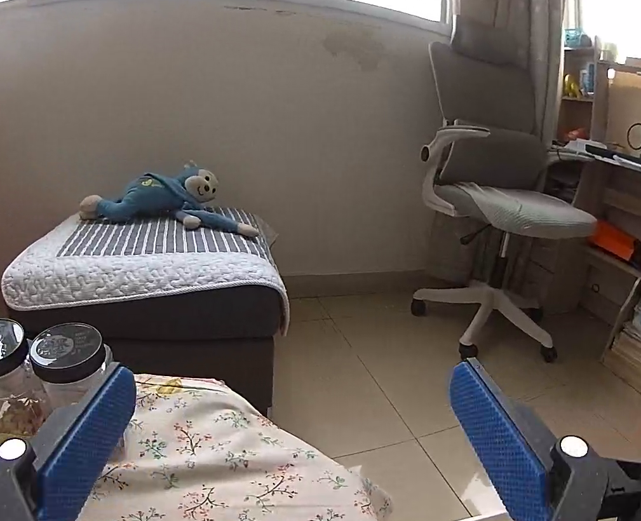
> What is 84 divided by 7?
12
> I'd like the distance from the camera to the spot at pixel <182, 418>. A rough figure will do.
471mm
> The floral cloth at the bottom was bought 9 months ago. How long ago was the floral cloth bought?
9 months ago
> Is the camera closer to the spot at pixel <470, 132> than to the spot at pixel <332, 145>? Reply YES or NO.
YES
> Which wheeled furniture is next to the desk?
Chair
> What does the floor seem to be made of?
Ceramic tiles
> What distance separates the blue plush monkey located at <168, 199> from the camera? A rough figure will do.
911mm
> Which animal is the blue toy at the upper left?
Monkey
